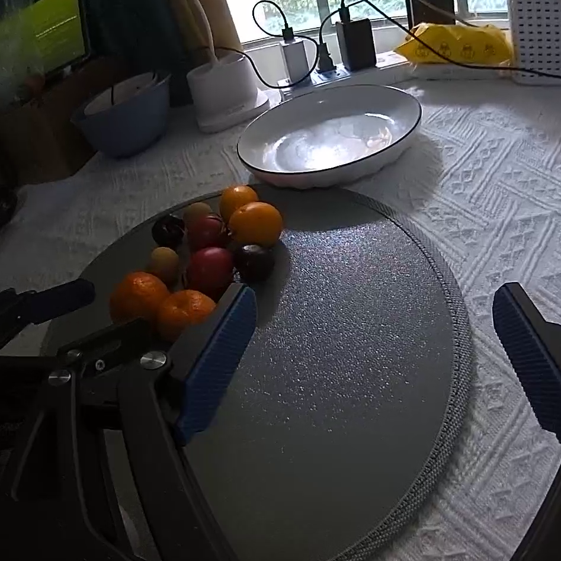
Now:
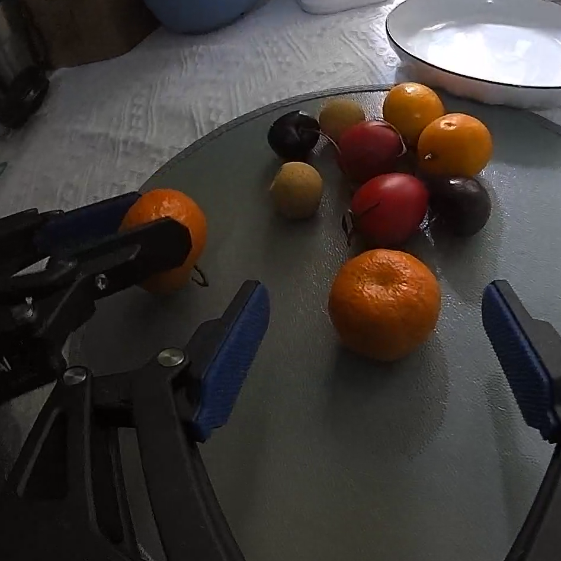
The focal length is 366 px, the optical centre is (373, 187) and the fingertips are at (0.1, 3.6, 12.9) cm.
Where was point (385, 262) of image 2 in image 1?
[186, 295]
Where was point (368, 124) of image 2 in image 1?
[202, 217]
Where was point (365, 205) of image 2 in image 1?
[191, 268]
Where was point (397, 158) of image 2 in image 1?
[221, 238]
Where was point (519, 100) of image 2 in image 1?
[319, 181]
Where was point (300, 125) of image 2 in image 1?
[169, 224]
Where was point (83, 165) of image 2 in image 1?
[48, 261]
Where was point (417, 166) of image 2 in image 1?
[236, 242]
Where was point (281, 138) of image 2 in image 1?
[160, 234]
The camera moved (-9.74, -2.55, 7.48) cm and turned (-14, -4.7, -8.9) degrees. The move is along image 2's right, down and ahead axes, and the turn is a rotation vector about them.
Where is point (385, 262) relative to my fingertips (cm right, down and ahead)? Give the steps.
Same point in image 1: (186, 295)
Lens distortion: too large to triangulate
Depth by eye ≈ 11.9 cm
Right of the camera = (x - centre x) × depth / focal length = (385 - 373) × 11.9 / 366 = 0.4 cm
Down from the camera = (y - centre y) × depth / focal length = (262 - 187) × 11.9 / 366 = 2.4 cm
From the fingertips = (right, down, depth) - fingertips = (0.4, 2.4, 11.9) - (0.1, 3.6, 12.9) = (0.3, -1.2, -1.0) cm
Between the fingers? maybe
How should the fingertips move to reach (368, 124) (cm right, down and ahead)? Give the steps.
Same point in image 1: (202, 217)
Lens distortion: too large to triangulate
Depth by eye ≈ 17.4 cm
Right of the camera = (x - centre x) × depth / focal length = (368 - 373) × 17.4 / 366 = -0.2 cm
Down from the camera = (y - centre y) × depth / focal length = (124 - 187) × 17.4 / 366 = -3.0 cm
From the fingertips = (right, down, depth) - fingertips = (-0.2, -3.0, 17.4) - (0.1, 3.6, 12.9) = (-0.3, -6.6, 4.5) cm
Between the fingers? no
